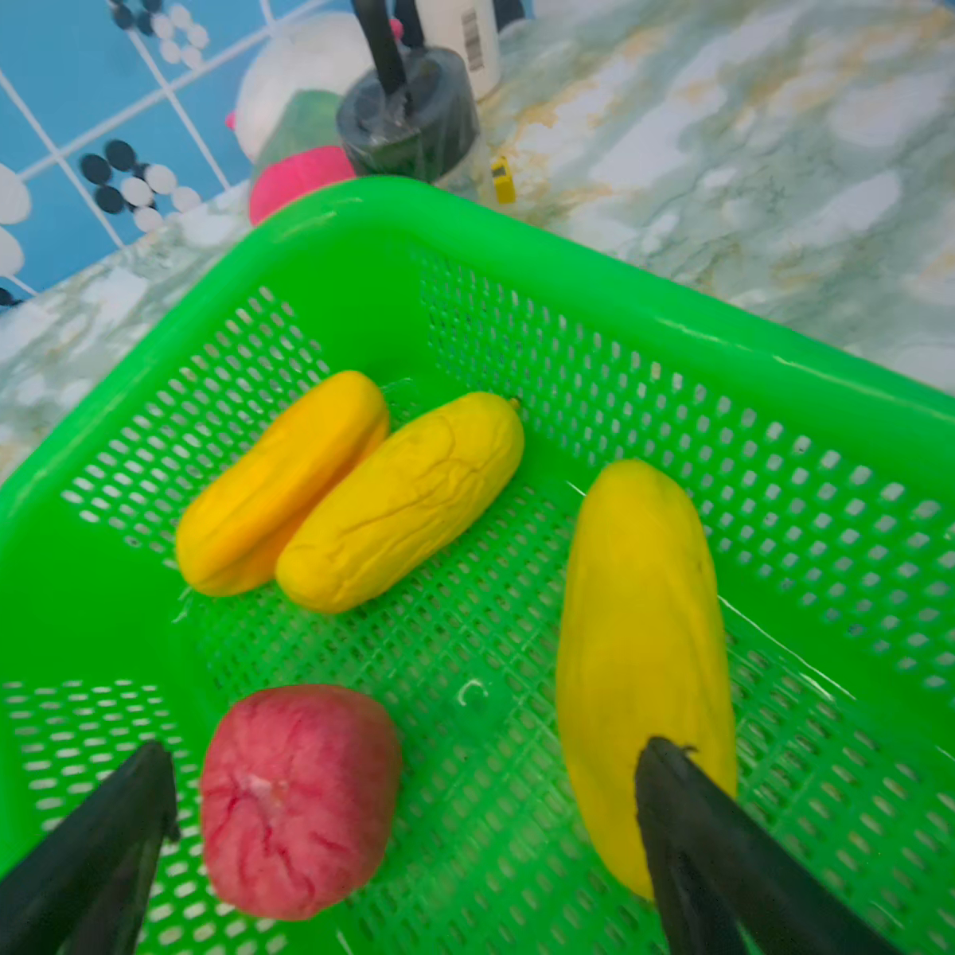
forward gap from fingertips along the tool axis to the green basket near (670, 347) (mm)	96
forward gap from fingertips along the tool axis to the red fruit near (298, 802) (mm)	40
required lateral move for the green basket near (670, 347)	right
the red fruit near (298, 802) left-right offset from the jaws (mm)	left by 30
the red fruit near (298, 802) vertical alignment error from the tool axis, hand camera (mm)	down by 73
